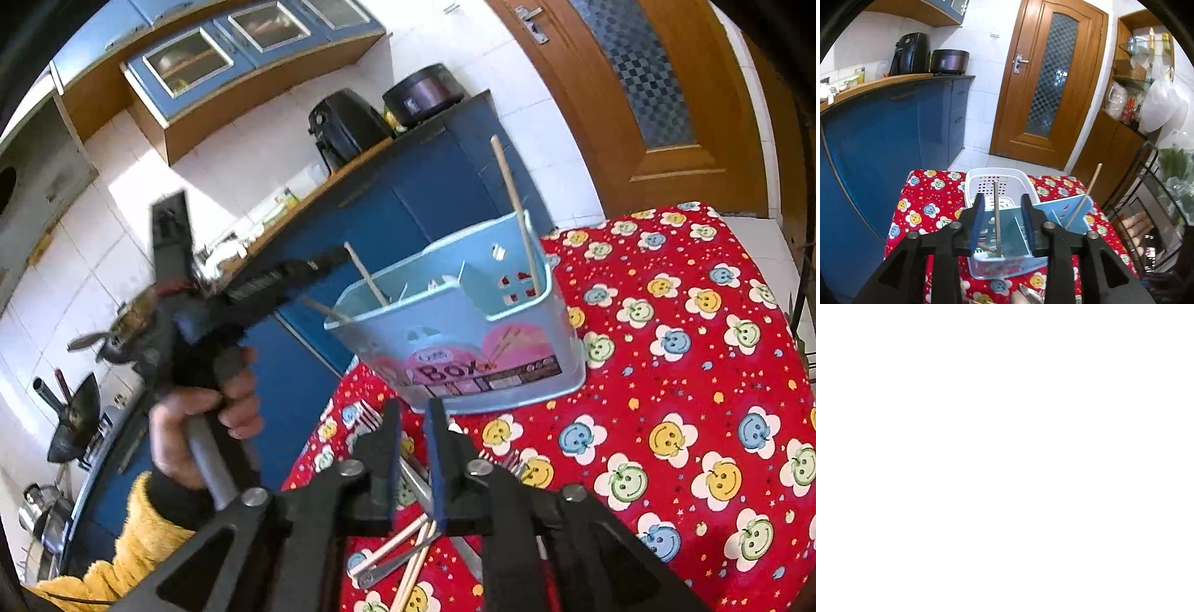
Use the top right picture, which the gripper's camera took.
**For this image, determine the depth of the light blue utensil box at 1007,236.**
20.0 cm.

**Figure out whether the spot at 937,152 or the spot at 1014,232 is nearer the camera.**
That would be the spot at 1014,232.

**From this vantage point, how far off is the wooden chopstick at 996,215?**
About 15.6 cm.

**The spot at 943,109 is how far from the camera?**
Close to 84.8 cm.

**What depth does the camera see the spot at 909,205 at?**
Somewhere near 27.4 cm.

**Tell me how far into the scene the spot at 1029,125 sits, measured from the camera.**
Roughly 136.5 cm.

**Work out how far the spot at 977,66 is from the camera's viewpoint.**
Around 111.2 cm.

**Quick one: depth of the spot at 1052,55?**
97.7 cm or so.

